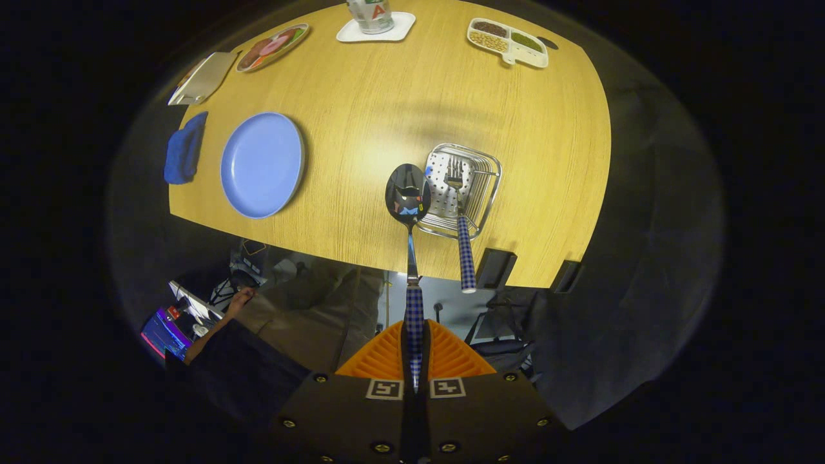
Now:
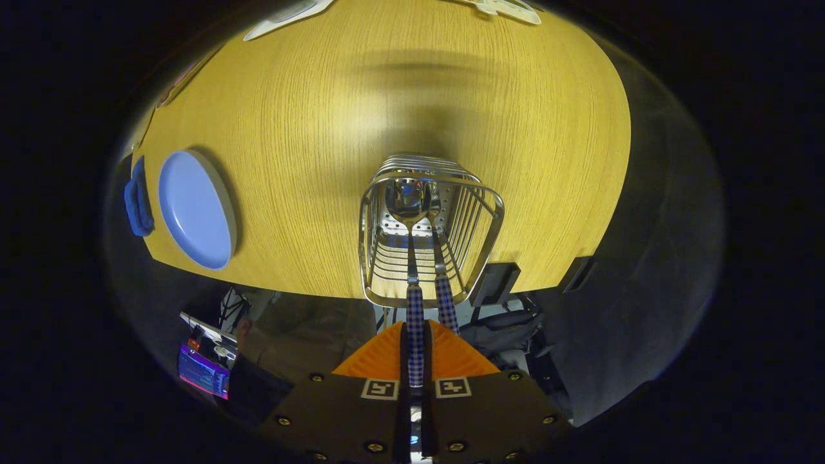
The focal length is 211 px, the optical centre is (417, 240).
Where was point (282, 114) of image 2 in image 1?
[368, 112]
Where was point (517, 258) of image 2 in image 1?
[515, 247]
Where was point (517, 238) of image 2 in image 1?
[514, 229]
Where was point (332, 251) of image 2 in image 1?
[373, 219]
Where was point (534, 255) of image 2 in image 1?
[529, 248]
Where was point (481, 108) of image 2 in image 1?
[496, 134]
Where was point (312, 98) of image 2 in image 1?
[393, 107]
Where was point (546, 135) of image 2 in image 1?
[538, 154]
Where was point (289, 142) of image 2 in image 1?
[368, 132]
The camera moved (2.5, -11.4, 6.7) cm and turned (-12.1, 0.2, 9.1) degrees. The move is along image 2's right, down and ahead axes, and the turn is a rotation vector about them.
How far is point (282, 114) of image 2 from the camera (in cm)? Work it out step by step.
Same point in image 1: (368, 112)
Lens distortion: too large to triangulate
Estimated depth ~ 14.9 cm
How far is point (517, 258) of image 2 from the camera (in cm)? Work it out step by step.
Same point in image 1: (515, 247)
Lens distortion: small
With the camera's turn undone = (515, 247) rotated by (12.1, -0.2, -9.1) degrees = (513, 186)
Disparity in y = 186 - 258 = -72 px
Pixels from centre = 186 - 240 = -54 px
Depth = (focal length * move down - pixels from centre * move ahead) / disparity = (211 * (-11.4) - (-54) * 6.7) / (-72) = (-2405.4 - (-361.8)) / (-72) = -2043.6 / (-72) = 28.4 cm
